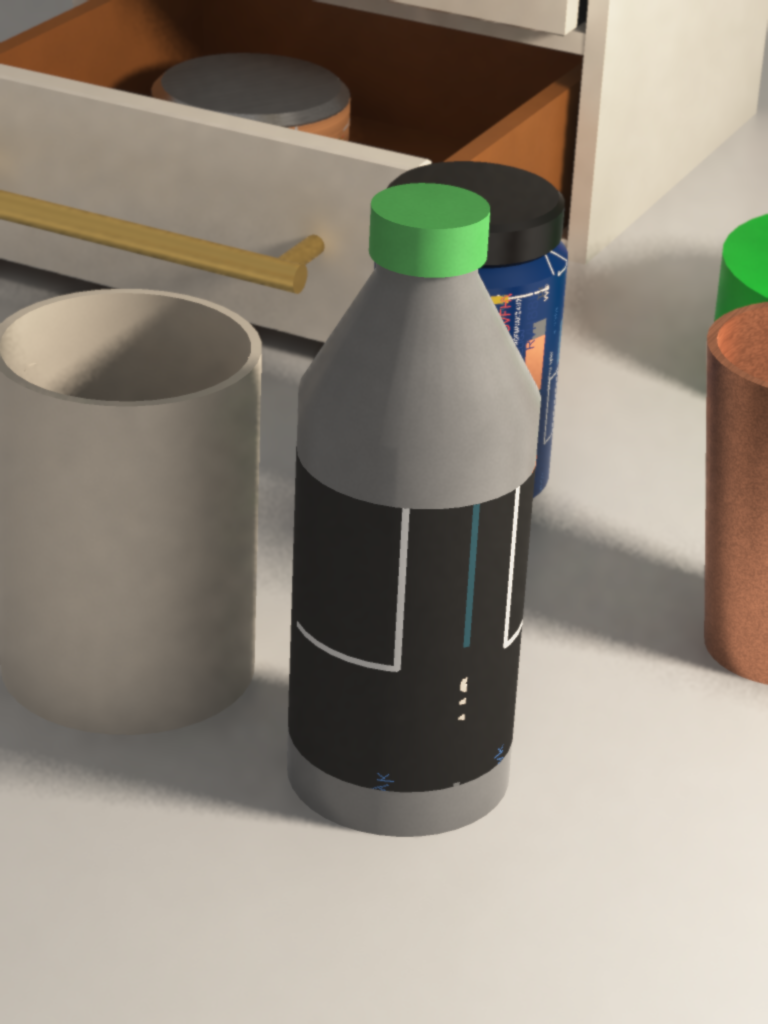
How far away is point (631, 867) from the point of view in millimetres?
674

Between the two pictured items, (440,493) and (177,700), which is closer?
(440,493)

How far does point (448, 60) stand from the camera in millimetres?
1102

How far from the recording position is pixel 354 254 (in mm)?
907

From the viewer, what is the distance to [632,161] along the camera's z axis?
3.444 ft

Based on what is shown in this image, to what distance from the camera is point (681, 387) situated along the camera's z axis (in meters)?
0.933

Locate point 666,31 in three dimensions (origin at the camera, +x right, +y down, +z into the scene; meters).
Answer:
(0.119, -0.202, 1.046)

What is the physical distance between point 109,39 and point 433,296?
500 millimetres

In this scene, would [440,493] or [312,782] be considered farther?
[312,782]

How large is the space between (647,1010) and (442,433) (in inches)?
6.03

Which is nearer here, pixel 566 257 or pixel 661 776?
pixel 661 776

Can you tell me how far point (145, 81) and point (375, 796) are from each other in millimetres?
528

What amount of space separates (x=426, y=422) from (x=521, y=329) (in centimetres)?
18.4

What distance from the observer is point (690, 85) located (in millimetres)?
1094

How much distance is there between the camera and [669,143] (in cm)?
108.9

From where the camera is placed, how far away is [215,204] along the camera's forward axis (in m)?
0.925

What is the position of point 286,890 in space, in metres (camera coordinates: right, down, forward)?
(-0.026, 0.100, 0.659)
